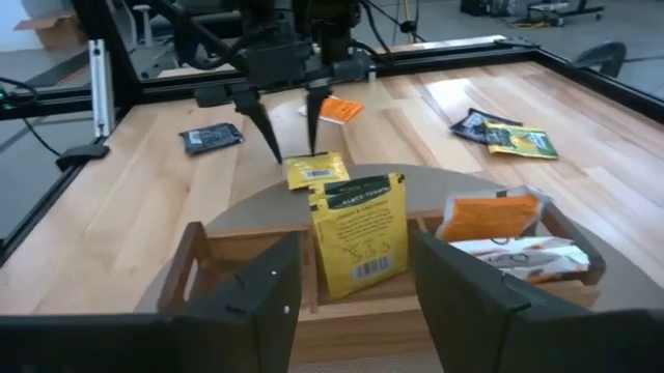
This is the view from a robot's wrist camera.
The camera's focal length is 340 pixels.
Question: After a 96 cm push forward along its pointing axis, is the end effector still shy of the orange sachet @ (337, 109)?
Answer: No.

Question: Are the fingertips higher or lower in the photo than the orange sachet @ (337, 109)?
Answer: Lower.

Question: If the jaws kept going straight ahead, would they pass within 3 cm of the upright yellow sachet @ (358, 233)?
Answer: No.

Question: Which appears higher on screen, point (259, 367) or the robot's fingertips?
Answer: The robot's fingertips.

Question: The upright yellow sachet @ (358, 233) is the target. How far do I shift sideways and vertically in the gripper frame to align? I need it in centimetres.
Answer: Right by 0.8 cm and down by 5.1 cm.

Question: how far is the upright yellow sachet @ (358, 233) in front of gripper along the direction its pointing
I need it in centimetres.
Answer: 10.2 cm.

